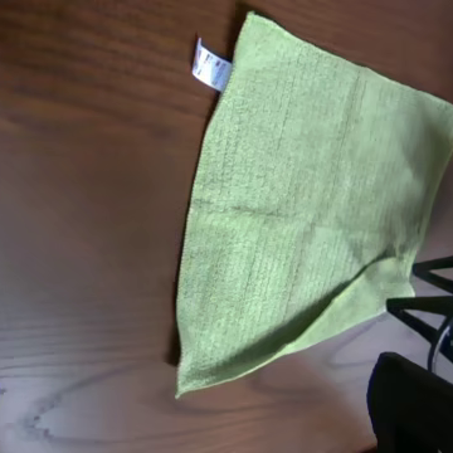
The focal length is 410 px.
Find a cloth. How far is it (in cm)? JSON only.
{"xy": [330, 140], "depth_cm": 37.8}
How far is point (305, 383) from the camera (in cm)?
43.9
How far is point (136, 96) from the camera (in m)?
0.286
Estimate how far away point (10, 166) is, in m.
0.259
